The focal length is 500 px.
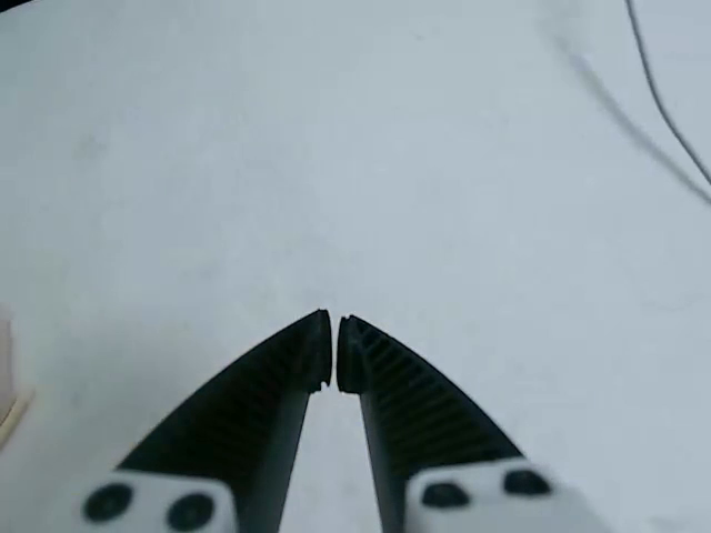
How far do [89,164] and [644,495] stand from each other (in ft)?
1.136

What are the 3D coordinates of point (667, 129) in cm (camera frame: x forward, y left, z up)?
(29.4, -18.5, 7.6)

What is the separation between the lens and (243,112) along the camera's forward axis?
30.7 cm

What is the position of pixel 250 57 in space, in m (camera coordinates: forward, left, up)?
(0.317, 0.062, 0.128)

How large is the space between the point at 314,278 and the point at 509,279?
0.347 ft

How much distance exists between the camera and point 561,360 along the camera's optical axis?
0.261m

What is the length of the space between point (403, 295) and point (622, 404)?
0.121 meters

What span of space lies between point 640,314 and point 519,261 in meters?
0.067

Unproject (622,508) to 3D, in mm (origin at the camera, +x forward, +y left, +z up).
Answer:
(241, -131, -118)

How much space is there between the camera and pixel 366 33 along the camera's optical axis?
0.319 m

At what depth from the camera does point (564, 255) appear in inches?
10.86

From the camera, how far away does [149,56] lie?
32.0 cm

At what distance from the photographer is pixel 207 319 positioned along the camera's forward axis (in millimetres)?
273

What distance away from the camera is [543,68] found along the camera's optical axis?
0.308 metres

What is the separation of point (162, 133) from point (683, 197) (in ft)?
0.992

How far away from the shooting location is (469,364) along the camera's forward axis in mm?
262

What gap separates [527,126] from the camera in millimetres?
298

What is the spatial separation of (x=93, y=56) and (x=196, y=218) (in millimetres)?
133
